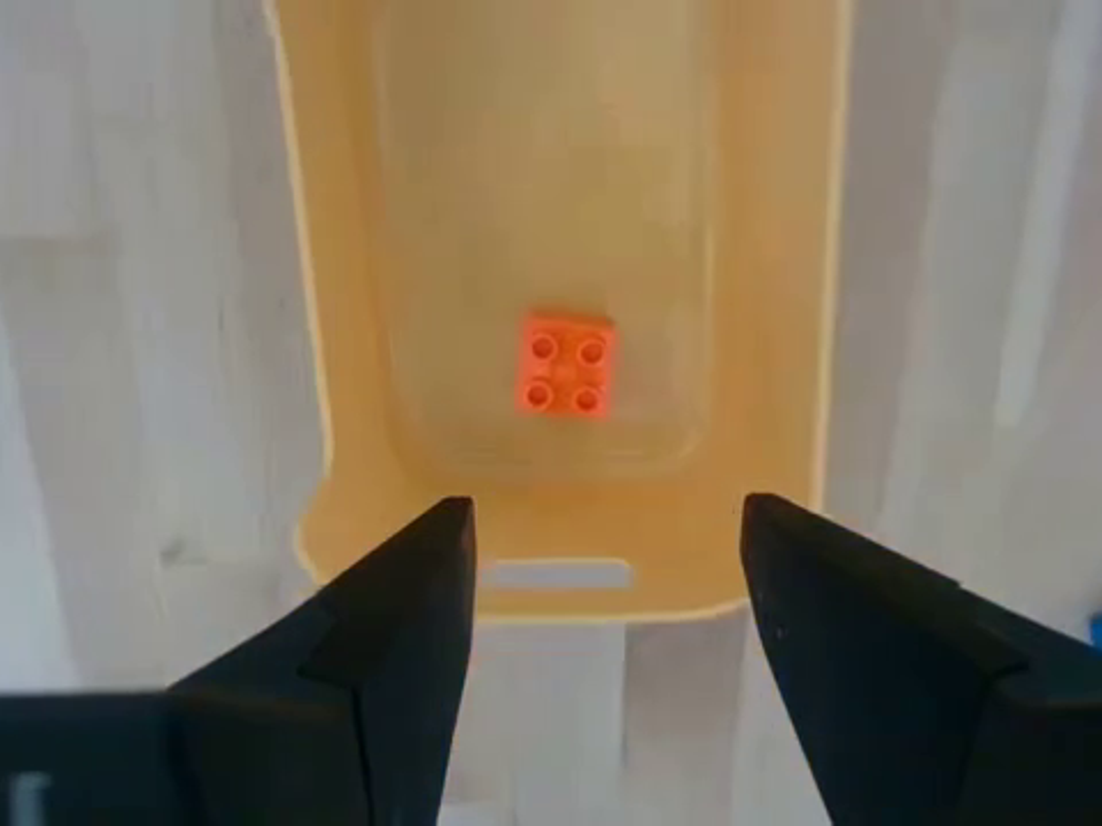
Quick one: depth of the orange block? Use cm. Number only.

25.2

How wide is the orange block where the fingers would close on it? Use cm. Number only.

3.1

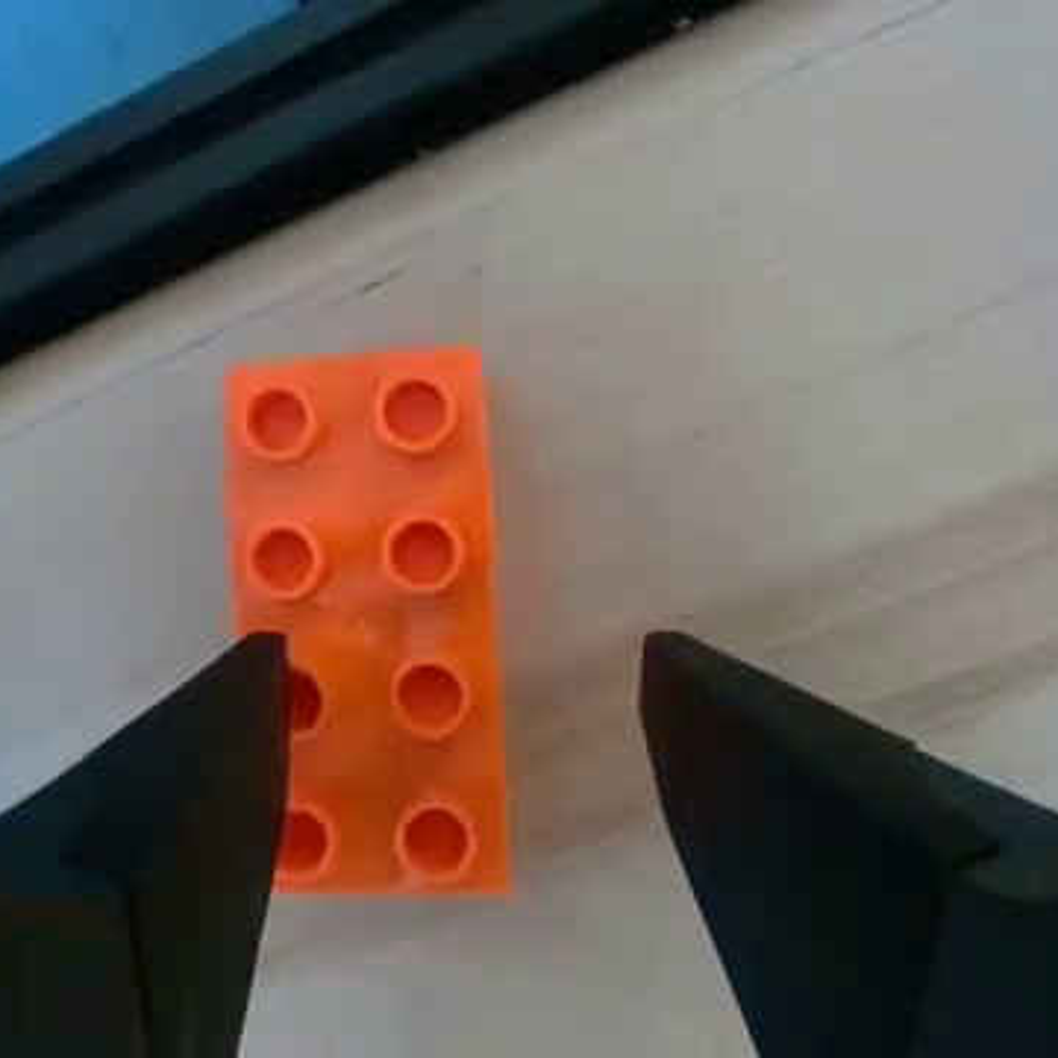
Quick one: depth of the oblong orange block? Use cm. Number only.

10.7

How wide is the oblong orange block where the fingers would close on it? Use cm. Number only.

3.0

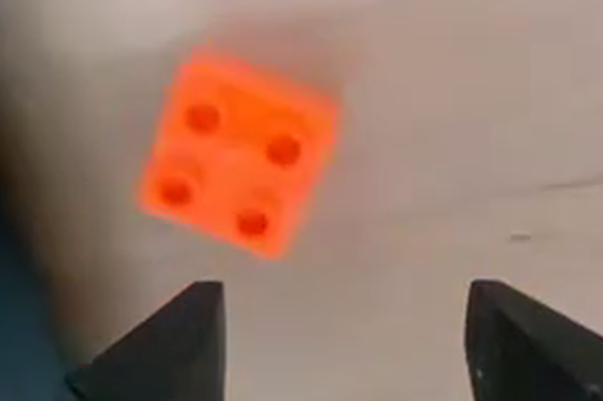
Quick one: depth of the small square orange block? Use cm. Number only.

16.6

How wide is the small square orange block where the fingers would close on it? Use cm. Number only.

3.4

